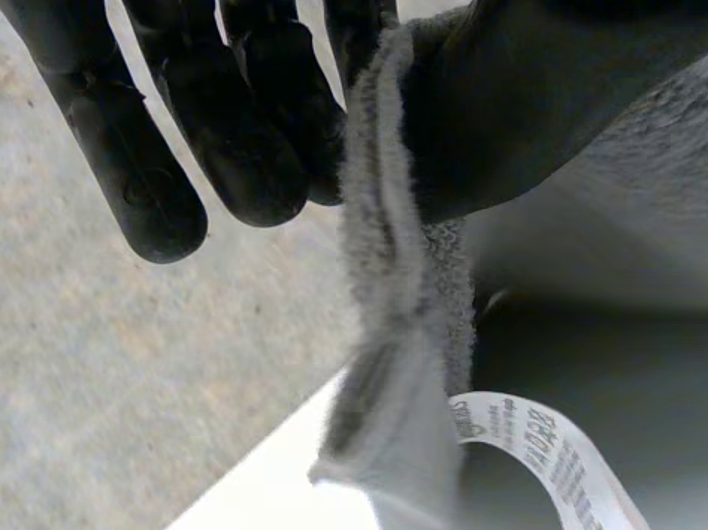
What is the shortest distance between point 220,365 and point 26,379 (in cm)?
16.9

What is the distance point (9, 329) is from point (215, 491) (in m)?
0.233

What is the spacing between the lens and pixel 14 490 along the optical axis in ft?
1.663

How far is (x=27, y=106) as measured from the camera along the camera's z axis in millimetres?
507

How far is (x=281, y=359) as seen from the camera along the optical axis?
56.8cm

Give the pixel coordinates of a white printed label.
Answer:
(554, 477)

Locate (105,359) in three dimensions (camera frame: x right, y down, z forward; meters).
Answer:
(-0.226, 0.085, 0.526)

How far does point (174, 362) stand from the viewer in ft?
1.779

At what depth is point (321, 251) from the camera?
0.578 metres

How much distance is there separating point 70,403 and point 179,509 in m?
0.140

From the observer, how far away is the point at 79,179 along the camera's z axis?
0.520 meters

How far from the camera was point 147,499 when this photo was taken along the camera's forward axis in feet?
1.760

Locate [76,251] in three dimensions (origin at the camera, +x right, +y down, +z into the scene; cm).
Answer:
(-24.9, -1.2, 51.9)

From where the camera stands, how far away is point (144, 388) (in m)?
0.535

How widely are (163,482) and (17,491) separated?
12.4cm
